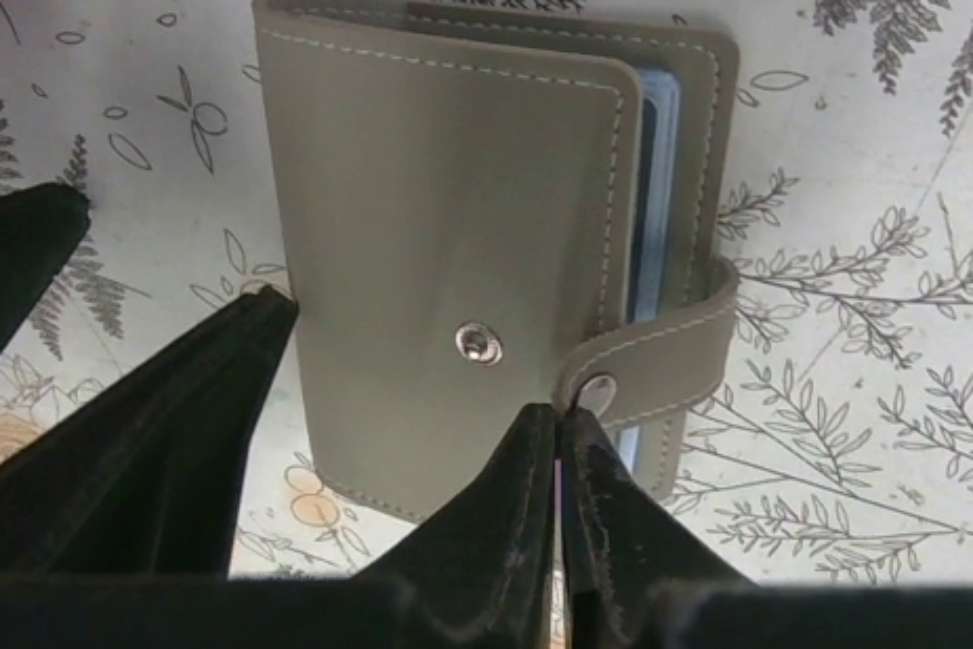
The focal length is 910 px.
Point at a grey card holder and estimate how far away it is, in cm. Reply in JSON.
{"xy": [452, 114], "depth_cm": 14.8}
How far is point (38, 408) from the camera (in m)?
0.225
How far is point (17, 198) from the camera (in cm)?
17.7
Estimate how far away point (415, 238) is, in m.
0.162
